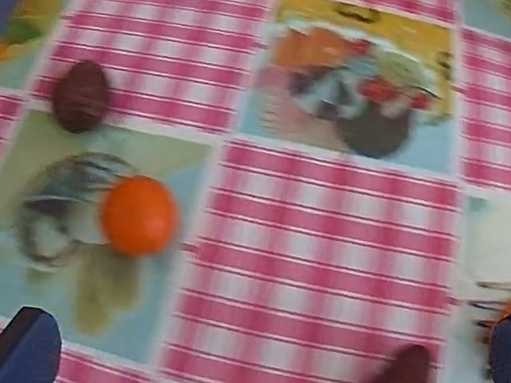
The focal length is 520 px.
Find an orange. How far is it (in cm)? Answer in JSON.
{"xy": [139, 215], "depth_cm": 21.5}
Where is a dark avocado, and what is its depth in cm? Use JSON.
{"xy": [81, 95], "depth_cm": 24.3}
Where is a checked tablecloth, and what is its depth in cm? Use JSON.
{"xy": [329, 207], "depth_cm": 24.8}
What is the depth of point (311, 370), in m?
0.210
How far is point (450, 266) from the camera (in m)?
0.234
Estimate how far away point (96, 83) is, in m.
0.249
